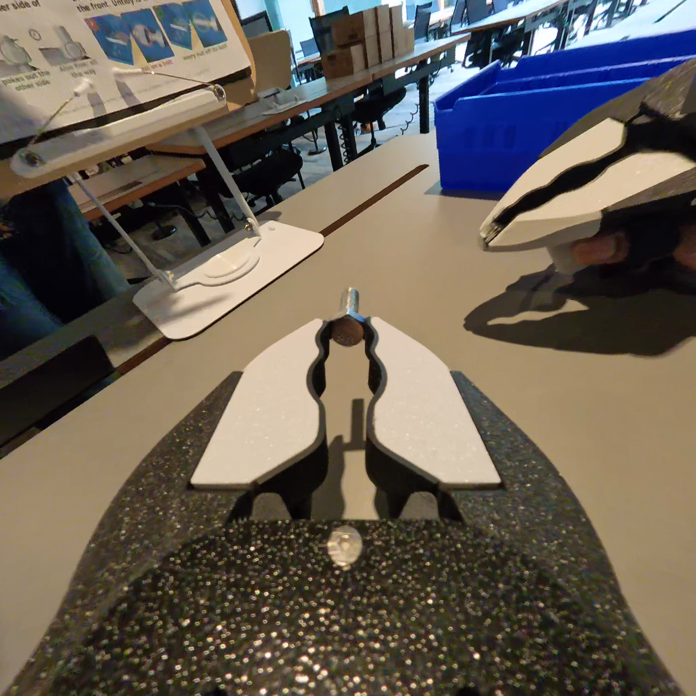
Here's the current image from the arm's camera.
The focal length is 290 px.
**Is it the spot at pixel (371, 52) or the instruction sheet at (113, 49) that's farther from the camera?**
The spot at pixel (371, 52).

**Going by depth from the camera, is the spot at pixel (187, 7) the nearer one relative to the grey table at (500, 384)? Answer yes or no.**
No.

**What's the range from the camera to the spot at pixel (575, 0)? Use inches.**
131.0 in.

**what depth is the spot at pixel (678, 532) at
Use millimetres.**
130 mm.

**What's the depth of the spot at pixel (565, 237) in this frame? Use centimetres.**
16.9 cm.

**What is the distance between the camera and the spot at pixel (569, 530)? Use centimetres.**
5.6 cm.

